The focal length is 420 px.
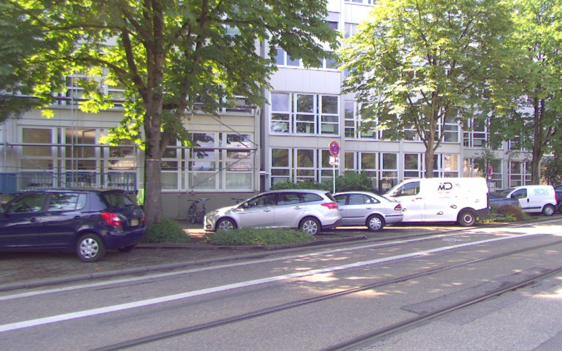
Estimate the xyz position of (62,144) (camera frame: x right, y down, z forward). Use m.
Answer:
(-11.87, -1.58, 23.62)

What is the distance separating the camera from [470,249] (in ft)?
30.9

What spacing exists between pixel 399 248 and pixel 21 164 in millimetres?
16754

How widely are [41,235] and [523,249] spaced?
35.2ft

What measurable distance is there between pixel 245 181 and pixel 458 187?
34.2 ft

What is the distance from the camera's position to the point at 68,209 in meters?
9.28

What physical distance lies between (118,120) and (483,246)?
17003mm

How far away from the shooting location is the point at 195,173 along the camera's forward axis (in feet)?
69.7

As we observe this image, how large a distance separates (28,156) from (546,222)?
2266 cm

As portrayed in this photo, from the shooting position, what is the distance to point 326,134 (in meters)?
29.8

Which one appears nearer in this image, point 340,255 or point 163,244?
point 340,255

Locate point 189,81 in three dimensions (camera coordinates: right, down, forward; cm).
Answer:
(-229, -230, 1086)

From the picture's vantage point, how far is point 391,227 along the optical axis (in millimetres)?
14465

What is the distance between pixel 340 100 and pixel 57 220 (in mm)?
24824

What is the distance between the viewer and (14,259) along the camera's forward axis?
8300mm

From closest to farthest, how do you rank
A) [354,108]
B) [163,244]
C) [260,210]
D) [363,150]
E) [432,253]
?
[432,253] < [163,244] < [260,210] < [363,150] < [354,108]

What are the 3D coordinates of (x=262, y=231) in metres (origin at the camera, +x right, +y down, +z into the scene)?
(-0.47, 1.40, 10.96)

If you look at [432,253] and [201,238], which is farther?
[201,238]

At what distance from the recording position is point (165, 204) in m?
9.96

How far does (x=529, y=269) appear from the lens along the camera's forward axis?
7.26 meters

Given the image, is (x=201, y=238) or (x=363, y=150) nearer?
(x=201, y=238)

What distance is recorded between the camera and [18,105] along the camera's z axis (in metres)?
13.8

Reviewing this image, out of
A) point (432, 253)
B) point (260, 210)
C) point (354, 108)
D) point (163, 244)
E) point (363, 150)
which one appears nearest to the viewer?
point (432, 253)
